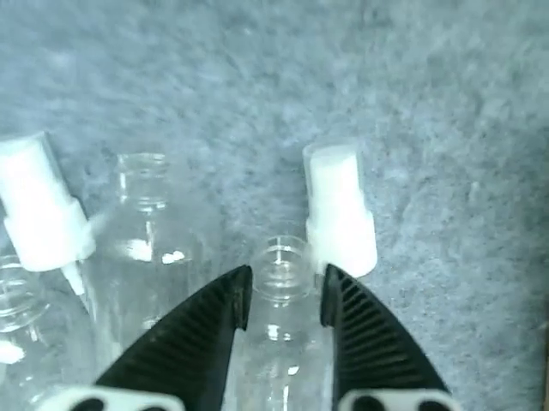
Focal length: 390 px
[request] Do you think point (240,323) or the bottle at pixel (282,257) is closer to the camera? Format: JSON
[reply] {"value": "point (240,323)"}
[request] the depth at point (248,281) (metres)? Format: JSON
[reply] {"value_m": 0.117}
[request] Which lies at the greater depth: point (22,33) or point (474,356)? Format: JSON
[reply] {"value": "point (474,356)"}
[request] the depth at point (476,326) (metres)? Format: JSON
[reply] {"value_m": 0.155}
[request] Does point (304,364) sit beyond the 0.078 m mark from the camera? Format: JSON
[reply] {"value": true}
